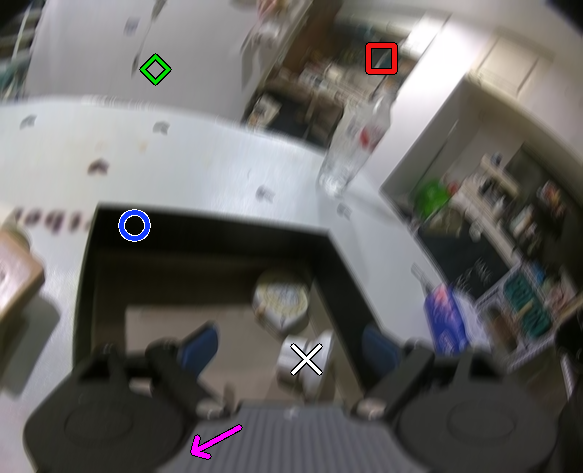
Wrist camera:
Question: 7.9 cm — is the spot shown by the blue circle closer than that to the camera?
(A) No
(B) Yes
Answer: (A)

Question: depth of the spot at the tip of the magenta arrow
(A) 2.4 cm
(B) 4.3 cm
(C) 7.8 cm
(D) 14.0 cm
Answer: (B)

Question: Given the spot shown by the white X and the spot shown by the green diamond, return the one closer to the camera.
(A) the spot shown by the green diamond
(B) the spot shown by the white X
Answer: (B)

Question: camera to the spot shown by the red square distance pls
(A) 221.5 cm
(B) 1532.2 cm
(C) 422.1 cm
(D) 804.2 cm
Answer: (A)

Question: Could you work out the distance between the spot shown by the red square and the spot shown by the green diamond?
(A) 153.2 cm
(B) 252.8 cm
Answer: (B)

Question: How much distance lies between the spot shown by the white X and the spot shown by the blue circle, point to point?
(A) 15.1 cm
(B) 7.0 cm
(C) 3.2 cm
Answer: (A)

